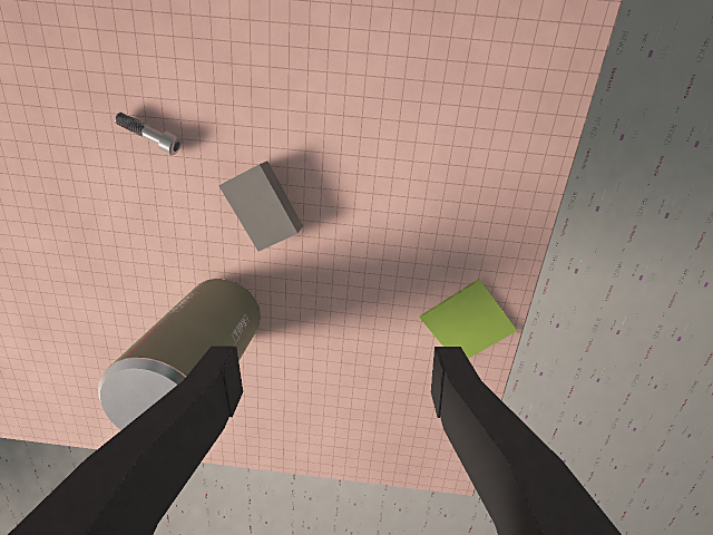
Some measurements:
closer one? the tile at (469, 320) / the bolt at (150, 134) That's the bolt.
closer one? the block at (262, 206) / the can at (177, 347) That's the can.
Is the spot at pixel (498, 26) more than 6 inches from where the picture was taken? Yes
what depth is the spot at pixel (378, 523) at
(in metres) The camera is 1.336 metres from the spot at pixel (378, 523).
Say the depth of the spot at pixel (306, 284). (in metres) It's roughly 0.323 metres from the lens.
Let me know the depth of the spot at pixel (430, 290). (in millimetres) It's about 317 millimetres away.
